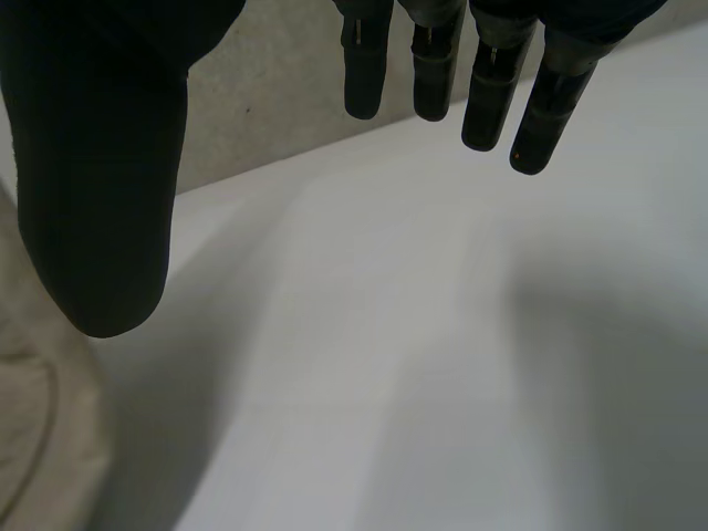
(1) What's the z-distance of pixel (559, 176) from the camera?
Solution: 335 mm
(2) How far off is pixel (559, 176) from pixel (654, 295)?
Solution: 156 mm
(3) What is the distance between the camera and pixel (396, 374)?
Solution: 230 mm
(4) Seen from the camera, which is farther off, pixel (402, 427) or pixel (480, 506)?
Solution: Pixel (402, 427)
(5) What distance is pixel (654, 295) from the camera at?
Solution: 203 mm
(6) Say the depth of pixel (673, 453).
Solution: 147 mm
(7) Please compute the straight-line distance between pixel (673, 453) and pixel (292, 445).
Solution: 159 mm
